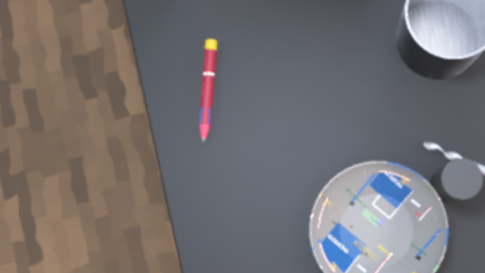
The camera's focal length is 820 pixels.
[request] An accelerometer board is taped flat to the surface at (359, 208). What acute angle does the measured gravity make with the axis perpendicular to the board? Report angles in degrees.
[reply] About 0°.
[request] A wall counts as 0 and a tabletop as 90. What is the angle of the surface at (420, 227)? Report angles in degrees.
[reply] About 51°.
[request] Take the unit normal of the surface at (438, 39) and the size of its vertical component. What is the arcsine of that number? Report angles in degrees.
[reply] About 90°.
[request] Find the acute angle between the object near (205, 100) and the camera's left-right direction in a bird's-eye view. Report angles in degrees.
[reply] About 86°.
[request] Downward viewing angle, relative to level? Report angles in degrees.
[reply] About 81°.
